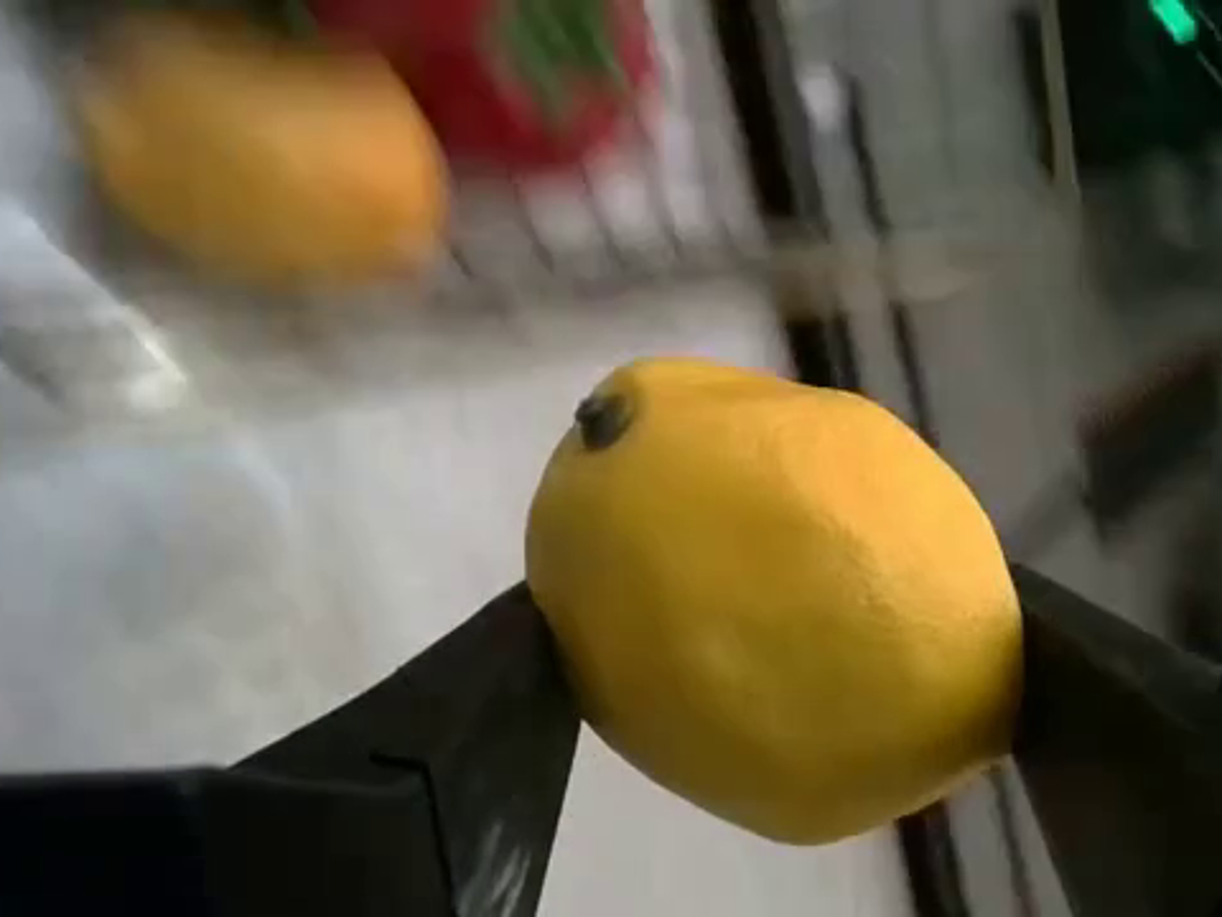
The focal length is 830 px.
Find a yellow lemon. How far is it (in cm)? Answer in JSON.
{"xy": [770, 625], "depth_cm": 7.7}
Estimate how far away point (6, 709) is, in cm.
18.1
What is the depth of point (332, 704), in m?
0.232
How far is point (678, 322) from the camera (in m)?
0.328
